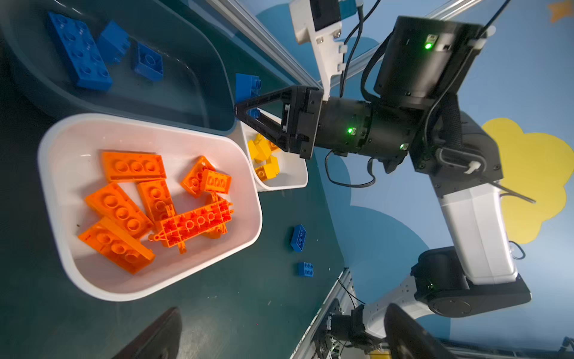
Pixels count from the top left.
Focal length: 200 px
Input: Which way should I slide the picture under the crop box to centre the orange brick at <126, 167>, right or left? Answer in JSON.
Output: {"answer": "right"}
Input: Is more or less of the orange brick at <126, 167> found on the photo's left half than on its right half? Answer in JSON.
Output: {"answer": "more"}
